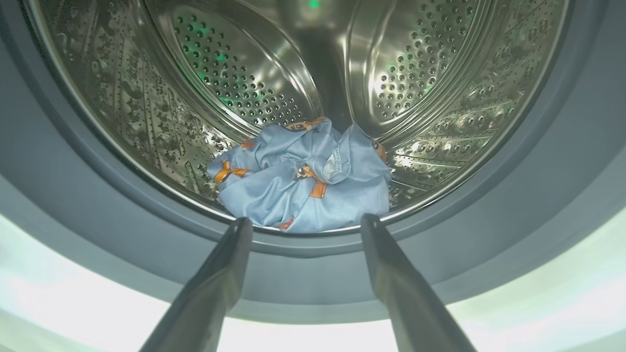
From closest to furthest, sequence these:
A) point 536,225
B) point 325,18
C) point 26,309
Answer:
1. point 536,225
2. point 26,309
3. point 325,18

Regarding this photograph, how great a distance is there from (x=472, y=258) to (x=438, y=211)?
4.2cm

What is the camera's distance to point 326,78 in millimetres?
407

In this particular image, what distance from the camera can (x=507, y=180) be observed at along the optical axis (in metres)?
0.149

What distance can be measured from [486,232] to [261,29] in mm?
370

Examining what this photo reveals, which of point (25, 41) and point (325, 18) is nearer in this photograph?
point (25, 41)

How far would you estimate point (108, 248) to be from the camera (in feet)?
0.531

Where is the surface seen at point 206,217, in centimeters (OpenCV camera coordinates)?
(-8.8, 3.5, 22.5)

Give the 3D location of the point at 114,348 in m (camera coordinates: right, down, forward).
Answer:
(-0.150, 0.131, 0.200)

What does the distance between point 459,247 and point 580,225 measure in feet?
0.206

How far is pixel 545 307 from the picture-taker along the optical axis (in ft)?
0.491

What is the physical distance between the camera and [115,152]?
7.49 inches

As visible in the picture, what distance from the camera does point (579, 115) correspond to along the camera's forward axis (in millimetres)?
112

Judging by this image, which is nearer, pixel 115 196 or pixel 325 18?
pixel 115 196

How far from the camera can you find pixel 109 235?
16.5 centimetres

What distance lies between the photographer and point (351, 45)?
0.378 meters

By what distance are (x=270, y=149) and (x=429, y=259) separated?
0.522ft

